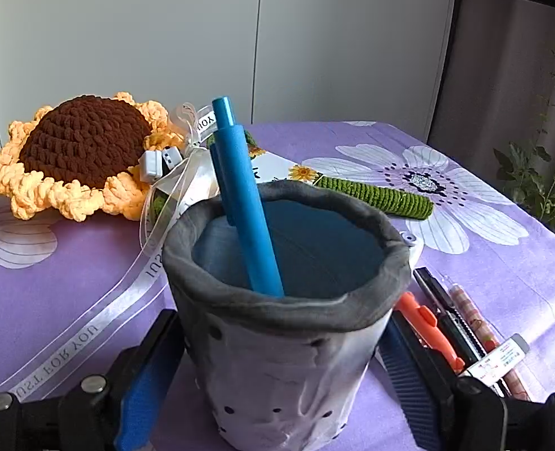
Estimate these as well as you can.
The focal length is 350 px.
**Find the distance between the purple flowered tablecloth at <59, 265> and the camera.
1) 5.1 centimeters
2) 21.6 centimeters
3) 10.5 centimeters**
2)

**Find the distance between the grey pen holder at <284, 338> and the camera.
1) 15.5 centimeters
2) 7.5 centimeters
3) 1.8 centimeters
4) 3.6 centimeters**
2)

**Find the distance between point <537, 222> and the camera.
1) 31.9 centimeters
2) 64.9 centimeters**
1)

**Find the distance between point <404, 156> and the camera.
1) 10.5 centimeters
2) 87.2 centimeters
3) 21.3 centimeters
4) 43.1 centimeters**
4)

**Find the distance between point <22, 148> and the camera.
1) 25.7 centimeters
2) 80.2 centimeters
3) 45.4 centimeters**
1)

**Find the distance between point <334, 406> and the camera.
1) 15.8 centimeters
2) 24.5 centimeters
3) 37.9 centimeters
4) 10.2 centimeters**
4)

